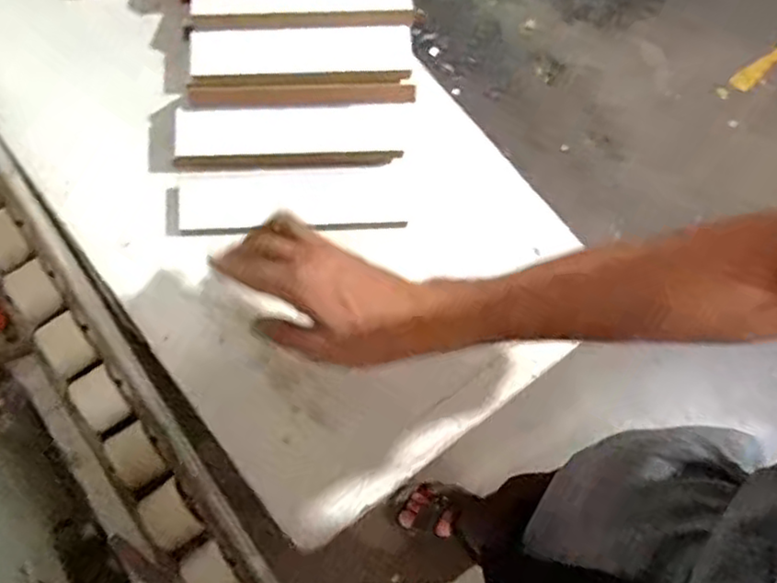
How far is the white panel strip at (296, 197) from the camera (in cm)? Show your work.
Edge pixels: (176, 208), (416, 195)
Actual size ≈ 20.3 cm
Size in pixels = √((416 − 176)² + (208 − 195)²) = 240 px
Focal length ≈ 710 px
Distance from the camera = focal length × actual size / size in pixels = 710 × 20.3 / 240 = 60.1 cm
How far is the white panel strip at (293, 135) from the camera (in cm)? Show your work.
Edge pixels: (172, 138), (412, 134)
Actual size ≈ 20.4 cm
Size in pixels = √((412 − 172)² + (138 − 134)²) = 240 px
Distance from the camera = focal length × actual size / size in pixels = 710 × 20.4 / 240 = 60.3 cm
